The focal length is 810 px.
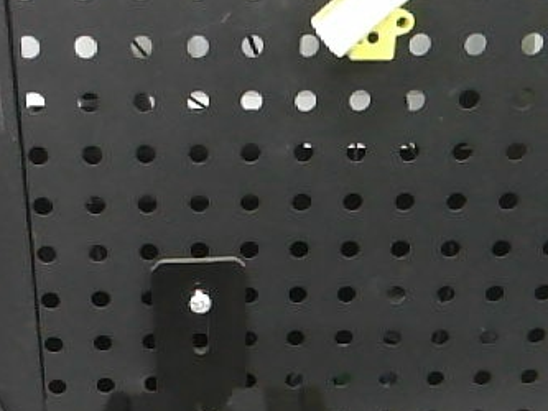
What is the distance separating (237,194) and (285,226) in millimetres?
18

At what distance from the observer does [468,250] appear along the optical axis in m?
0.261

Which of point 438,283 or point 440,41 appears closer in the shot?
point 440,41

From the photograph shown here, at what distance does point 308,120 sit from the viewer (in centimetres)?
24.1

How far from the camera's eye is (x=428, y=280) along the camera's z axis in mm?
263

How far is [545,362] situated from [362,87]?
115mm

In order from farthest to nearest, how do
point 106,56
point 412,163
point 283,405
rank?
point 412,163, point 106,56, point 283,405

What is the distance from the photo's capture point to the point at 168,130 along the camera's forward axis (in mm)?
238

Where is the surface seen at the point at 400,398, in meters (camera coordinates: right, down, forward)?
(0.043, 0.066, 0.278)

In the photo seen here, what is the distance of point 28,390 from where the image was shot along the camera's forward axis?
0.261 m

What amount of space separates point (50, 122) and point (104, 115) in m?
0.016

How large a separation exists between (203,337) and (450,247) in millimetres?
85

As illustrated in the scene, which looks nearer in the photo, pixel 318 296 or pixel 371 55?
pixel 371 55

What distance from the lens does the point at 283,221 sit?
0.252 meters

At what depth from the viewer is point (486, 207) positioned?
25.7 cm

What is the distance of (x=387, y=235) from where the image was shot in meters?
0.257

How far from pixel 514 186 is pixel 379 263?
47mm

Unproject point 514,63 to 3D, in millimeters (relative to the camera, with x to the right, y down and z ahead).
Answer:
(69, -41, 242)

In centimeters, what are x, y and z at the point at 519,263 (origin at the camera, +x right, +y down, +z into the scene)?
(7.8, 1.9, 26.5)

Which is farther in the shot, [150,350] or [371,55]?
[150,350]

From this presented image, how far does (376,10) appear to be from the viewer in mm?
216

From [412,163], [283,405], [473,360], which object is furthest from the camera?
[473,360]

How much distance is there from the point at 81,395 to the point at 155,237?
0.062 m
